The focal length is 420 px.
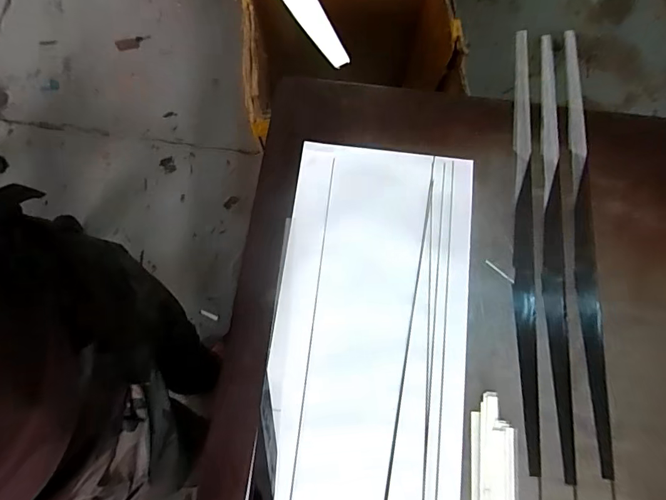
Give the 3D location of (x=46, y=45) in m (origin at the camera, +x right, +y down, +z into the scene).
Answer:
(-1.064, -0.759, 1.558)

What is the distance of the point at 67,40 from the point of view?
5.146ft

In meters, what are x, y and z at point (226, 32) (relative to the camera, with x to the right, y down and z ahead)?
(-0.378, -0.776, 1.495)

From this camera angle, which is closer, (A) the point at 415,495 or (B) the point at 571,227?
(A) the point at 415,495

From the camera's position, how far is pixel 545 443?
0.488 meters

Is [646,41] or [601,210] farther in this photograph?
[646,41]

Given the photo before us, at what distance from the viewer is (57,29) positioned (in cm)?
158.2

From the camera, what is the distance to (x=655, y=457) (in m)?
0.488

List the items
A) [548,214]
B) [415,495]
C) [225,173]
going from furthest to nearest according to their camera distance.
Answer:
[225,173] > [548,214] > [415,495]

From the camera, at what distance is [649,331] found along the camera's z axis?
0.532 meters

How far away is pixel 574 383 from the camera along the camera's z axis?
49.9cm

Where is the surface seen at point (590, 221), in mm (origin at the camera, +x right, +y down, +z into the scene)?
(352, -39, 573)

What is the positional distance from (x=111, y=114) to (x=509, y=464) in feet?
5.296

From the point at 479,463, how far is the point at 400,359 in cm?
14.4

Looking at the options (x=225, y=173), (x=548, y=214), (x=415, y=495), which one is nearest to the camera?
(x=415, y=495)

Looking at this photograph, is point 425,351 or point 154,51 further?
point 154,51

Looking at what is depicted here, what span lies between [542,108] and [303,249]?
0.393 m

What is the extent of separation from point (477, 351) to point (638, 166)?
0.339 metres

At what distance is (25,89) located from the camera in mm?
1534

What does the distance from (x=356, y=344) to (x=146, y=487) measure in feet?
1.194

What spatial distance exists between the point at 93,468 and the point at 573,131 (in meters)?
0.742

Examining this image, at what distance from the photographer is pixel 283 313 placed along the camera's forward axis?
0.530 m

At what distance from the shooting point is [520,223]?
55.3cm
